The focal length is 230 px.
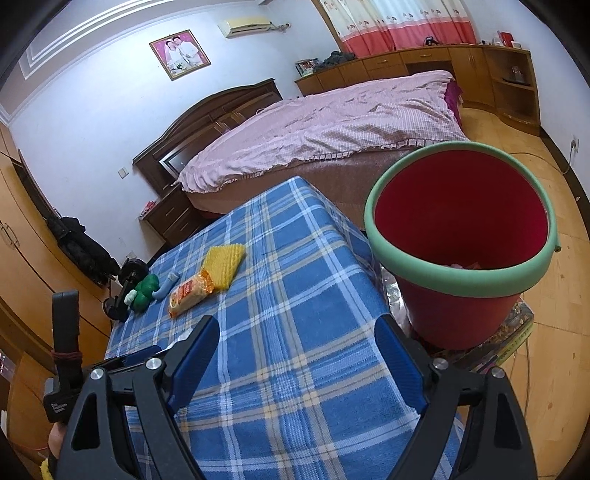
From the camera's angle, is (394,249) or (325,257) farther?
(325,257)

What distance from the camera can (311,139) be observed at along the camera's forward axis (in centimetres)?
80.2

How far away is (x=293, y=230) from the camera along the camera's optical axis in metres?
0.330

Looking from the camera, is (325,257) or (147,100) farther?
(147,100)

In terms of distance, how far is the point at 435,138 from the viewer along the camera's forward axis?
0.481m

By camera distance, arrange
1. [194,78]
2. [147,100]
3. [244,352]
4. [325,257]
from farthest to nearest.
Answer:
1. [194,78]
2. [147,100]
3. [325,257]
4. [244,352]

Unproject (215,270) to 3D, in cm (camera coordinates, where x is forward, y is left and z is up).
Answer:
(32.1, 12.0, -2.0)

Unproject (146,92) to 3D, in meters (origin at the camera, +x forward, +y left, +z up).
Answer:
(1.443, 1.512, 1.654)

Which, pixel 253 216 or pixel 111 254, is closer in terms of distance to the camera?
pixel 253 216

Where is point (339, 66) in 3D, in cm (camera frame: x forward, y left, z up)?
(220.8, -58.6, 256.1)

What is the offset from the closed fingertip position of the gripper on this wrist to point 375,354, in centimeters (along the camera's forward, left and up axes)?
(3.0, -6.2, -4.0)

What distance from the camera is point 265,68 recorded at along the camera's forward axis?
2335mm

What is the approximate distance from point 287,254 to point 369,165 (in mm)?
514

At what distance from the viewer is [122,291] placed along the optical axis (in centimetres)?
41.1

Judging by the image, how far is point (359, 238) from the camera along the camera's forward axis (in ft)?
1.283

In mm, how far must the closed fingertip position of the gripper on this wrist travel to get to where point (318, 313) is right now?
88

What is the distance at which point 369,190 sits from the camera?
0.712 metres

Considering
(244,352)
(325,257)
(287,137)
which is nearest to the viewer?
(244,352)

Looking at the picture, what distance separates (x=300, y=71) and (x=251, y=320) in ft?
12.830

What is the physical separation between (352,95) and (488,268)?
58.65 inches

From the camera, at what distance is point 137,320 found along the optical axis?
1.244 feet

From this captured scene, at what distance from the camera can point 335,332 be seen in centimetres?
19.1

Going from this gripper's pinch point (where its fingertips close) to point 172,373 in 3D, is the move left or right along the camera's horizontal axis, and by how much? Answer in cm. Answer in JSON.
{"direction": "left", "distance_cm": 4.7}

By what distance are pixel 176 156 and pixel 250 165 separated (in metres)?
1.295

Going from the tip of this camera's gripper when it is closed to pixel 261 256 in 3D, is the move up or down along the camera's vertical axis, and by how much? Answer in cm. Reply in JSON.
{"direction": "up", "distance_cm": 3.7}

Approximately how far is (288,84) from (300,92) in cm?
26.3

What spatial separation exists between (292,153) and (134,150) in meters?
1.773
